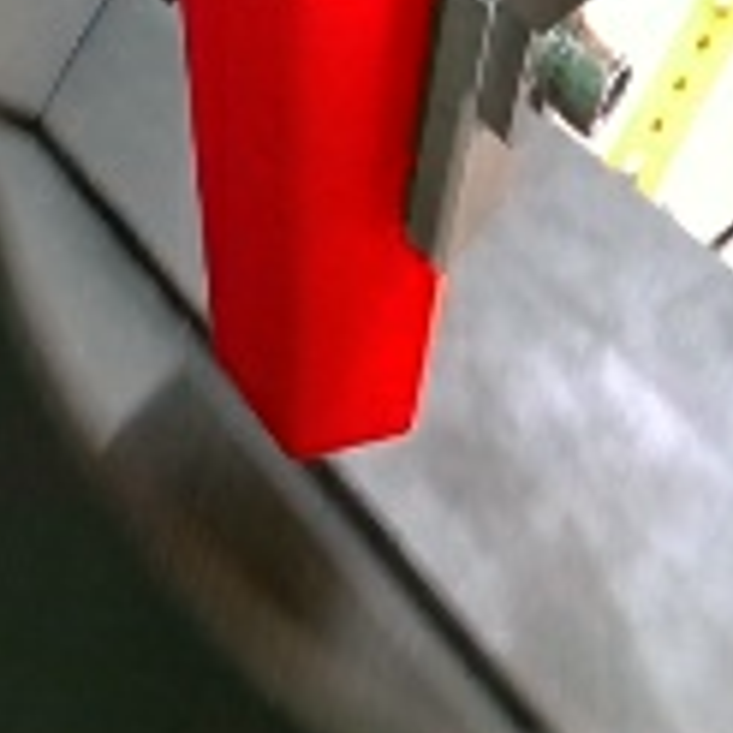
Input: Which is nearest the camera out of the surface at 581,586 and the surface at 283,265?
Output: surface at 283,265
